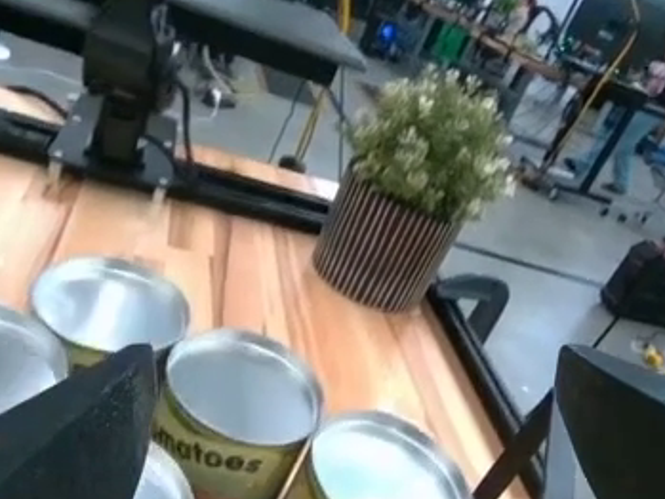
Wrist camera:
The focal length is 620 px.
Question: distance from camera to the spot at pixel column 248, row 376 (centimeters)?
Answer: 25.9 centimeters

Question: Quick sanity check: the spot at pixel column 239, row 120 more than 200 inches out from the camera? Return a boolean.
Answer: False

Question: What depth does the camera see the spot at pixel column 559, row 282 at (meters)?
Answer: 3.152 meters

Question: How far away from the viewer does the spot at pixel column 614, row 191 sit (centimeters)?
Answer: 430.7 centimeters

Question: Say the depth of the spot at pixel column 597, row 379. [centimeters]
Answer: 9.8 centimeters

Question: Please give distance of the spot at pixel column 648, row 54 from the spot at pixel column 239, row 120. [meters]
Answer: 2.566 meters

